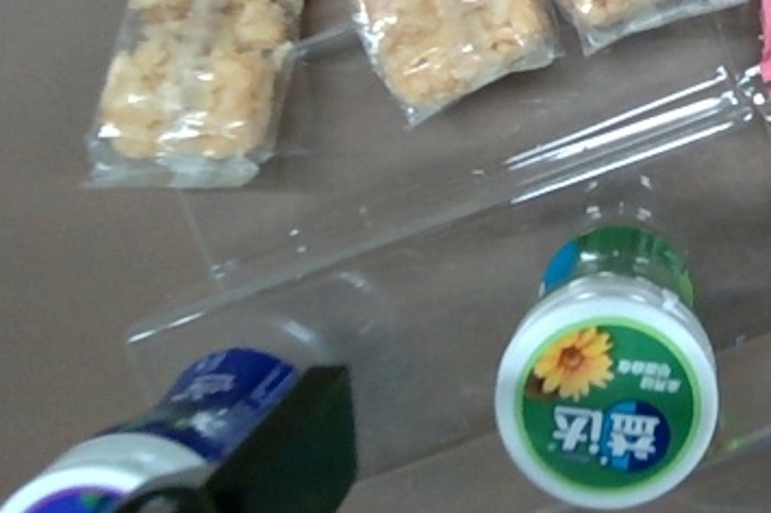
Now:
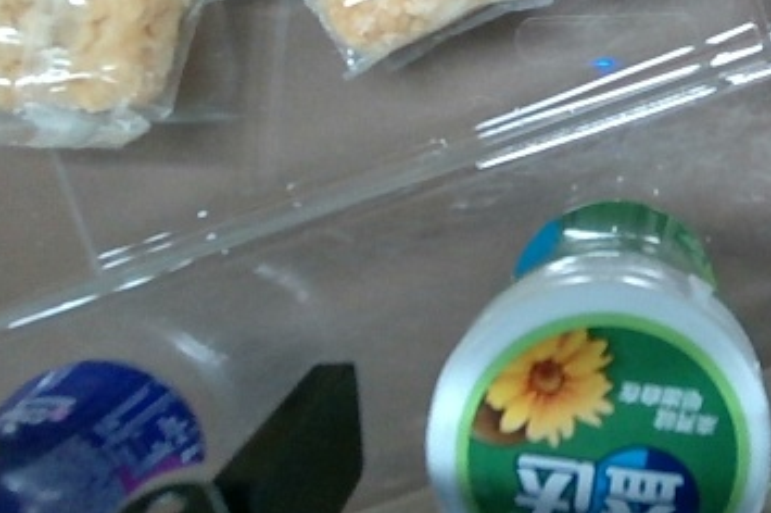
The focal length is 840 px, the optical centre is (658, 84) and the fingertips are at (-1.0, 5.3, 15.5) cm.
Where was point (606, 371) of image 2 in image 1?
[609, 353]
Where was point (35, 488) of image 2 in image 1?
[225, 434]
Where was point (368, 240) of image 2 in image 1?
[431, 256]
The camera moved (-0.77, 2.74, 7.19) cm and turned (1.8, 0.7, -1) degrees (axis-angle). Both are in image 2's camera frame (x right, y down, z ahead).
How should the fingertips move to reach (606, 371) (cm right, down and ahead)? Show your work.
In image 1: (609, 353)
Lens distortion: small
Corrected for the turn = (609, 353) rotated by (-1.8, -0.7, 1) degrees = (593, 382)
Parallax in x = 593 - 606 = -13 px
Pixels from centre = 593 - 658 = -65 px
Depth = (focal length * move right - pixels from centre * move ahead) / parallax = (840 * (-0.77) - (-65) * 7.19) / (-13) = (-646.8 - (-467.35)) / (-13) = -179.45 / (-13) = 13.8 cm
Right of the camera = (x - centre x) * depth / focal length = (606 - 658) * 13.8 / 840 = -0.9 cm
Down from the camera = (y - centre y) * depth / focal length = (371 - 84) * 13.8 / 840 = 4.7 cm
From the fingertips = (right, down, depth) - fingertips = (-0.9, 4.7, 13.8) - (-1.0, 5.3, 15.5) = (0.1, -0.6, -1.7) cm
Is that point where the fingertips would close? yes
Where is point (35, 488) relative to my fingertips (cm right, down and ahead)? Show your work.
In image 1: (225, 434)
Lens distortion: small
Corrected for the turn = (225, 434) rotated by (-1.8, -0.7, 1) degrees = (199, 460)
Parallax in x = 199 - 35 = 164 px
Pixels from centre = 199 - 658 = -459 px
Depth = (focal length * move right - pixels from centre * move ahead) / parallax = (840 * (-0.77) - (-459) * 7.19) / 164 = (-646.8 - (-3300.21)) / 164 = 2653.41 / 164 = 16.2 cm
Right of the camera: about -12.2 cm
Down from the camera: about 7.9 cm
From the fingertips = (right, down, depth) - fingertips = (-12.2, 7.9, 16.2) - (-1.0, 5.3, 15.5) = (-11.2, 2.6, 0.7) cm
Is that point where the fingertips would close? no
